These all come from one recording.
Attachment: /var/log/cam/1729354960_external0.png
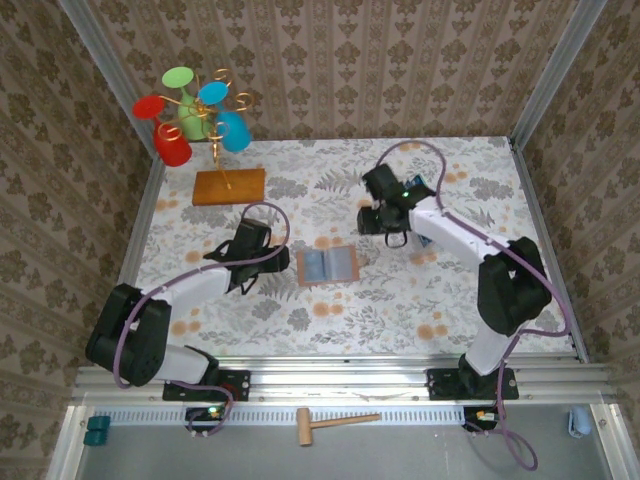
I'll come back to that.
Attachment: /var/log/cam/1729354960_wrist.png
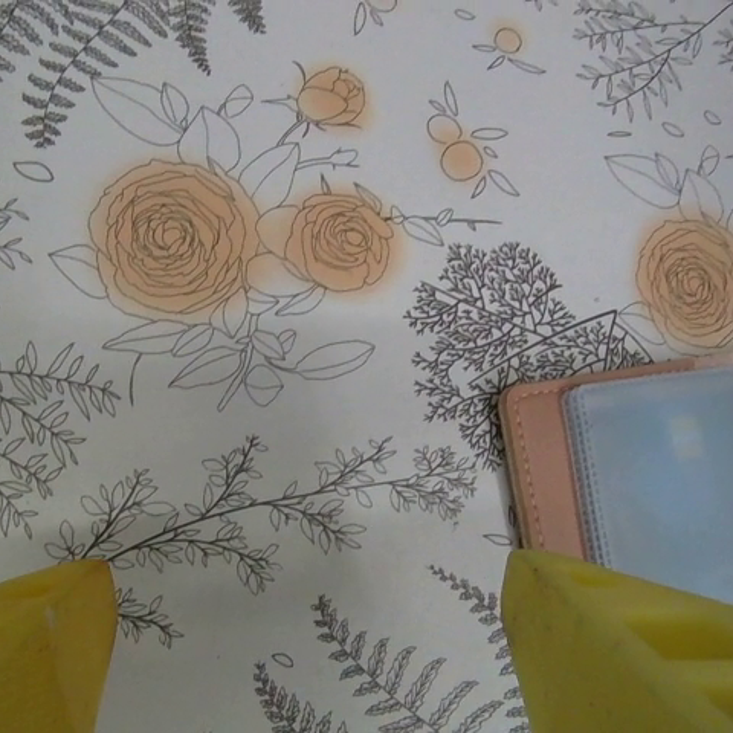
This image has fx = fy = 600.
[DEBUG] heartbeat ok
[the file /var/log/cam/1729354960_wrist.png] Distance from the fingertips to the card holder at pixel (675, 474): 108 mm.
